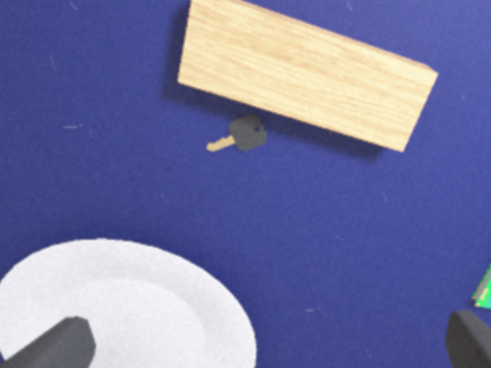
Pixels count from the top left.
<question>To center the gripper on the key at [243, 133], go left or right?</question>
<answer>Left.</answer>
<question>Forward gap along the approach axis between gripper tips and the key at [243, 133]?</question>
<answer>23.9 centimetres.</answer>
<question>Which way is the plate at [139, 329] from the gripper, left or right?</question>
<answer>Left.</answer>
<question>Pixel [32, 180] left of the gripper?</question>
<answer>Yes.</answer>
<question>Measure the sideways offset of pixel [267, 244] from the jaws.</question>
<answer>Left: 2.2 centimetres.</answer>
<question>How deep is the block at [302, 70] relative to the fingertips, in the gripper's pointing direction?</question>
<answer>21.2 centimetres.</answer>
